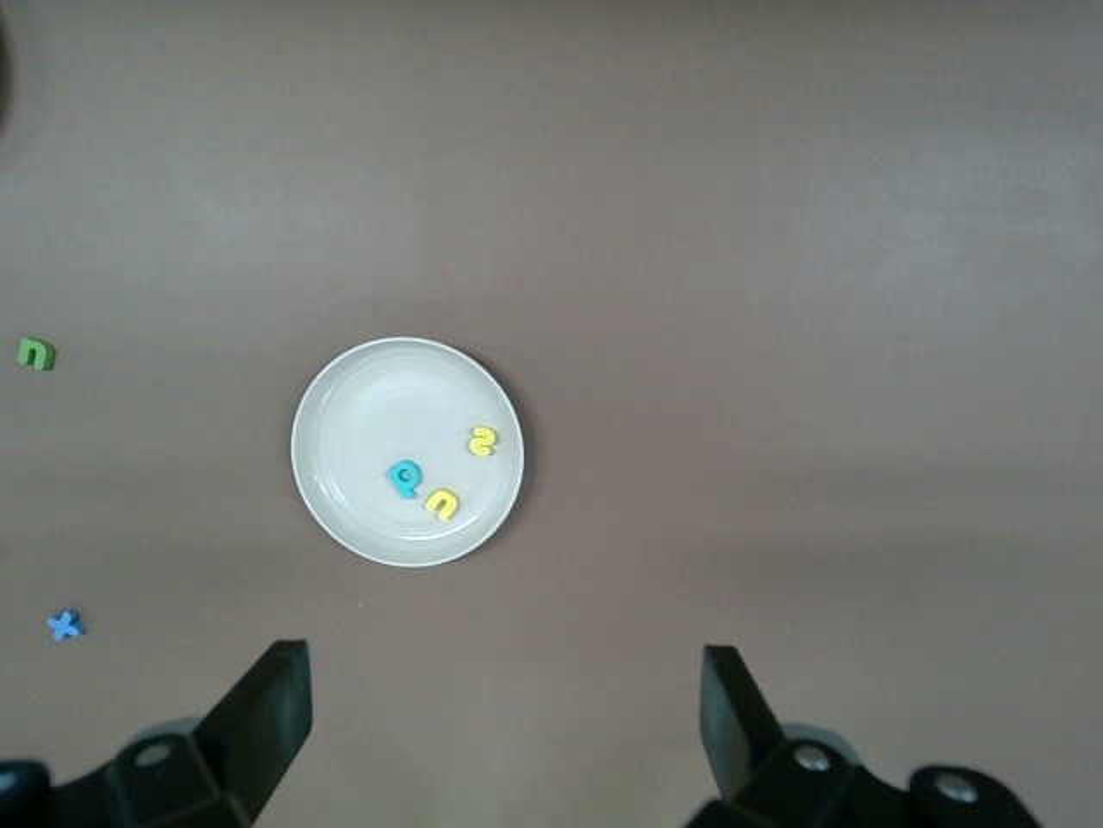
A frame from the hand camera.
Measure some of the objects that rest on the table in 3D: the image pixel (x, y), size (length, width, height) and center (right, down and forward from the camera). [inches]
- white plate: [409, 452]; [7.6, 7.6, 0.7]; [-4.8, 1.4, 22.8] in

